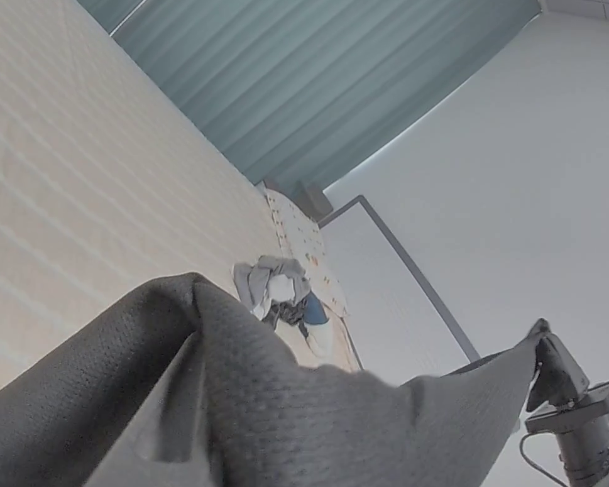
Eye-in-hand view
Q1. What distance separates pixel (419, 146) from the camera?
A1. 2.05 m

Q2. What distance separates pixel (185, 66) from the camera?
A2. 1.56 m

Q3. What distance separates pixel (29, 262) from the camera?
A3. 0.35 m

